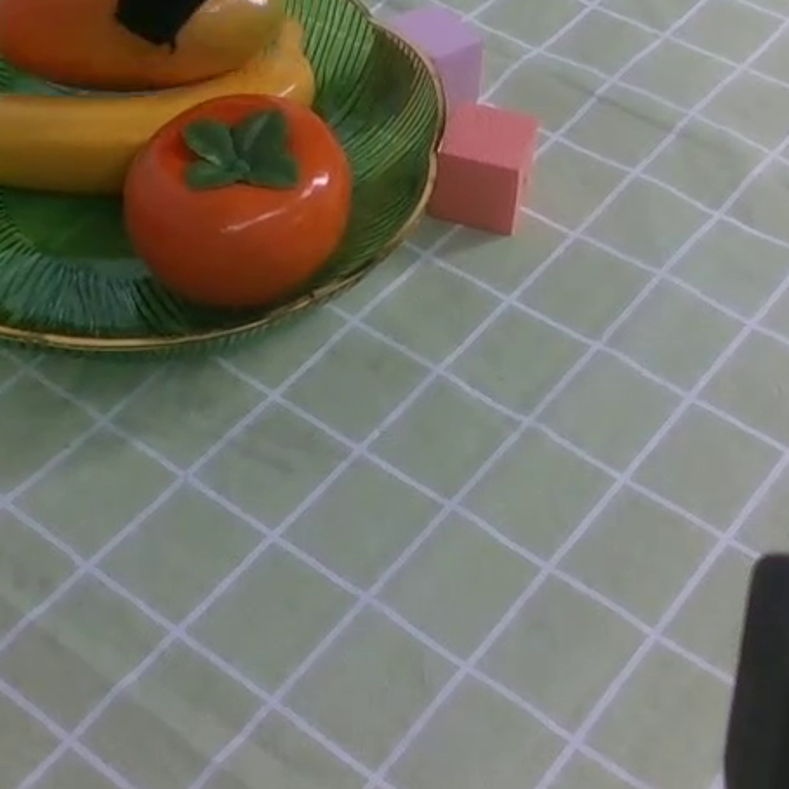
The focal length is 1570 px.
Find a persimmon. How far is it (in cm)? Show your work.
Location: (237, 202)
Opposite edges: (122, 201), (350, 201)
Size in pixels = 350 − 122 = 228 px
Actual size ≈ 8.8 cm
Depth = focal length × actual size ÷ size in pixels = 1570 × 8.8 ÷ 228 = 60.6 cm
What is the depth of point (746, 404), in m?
0.596
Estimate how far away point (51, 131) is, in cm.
64.7
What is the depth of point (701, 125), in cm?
72.4
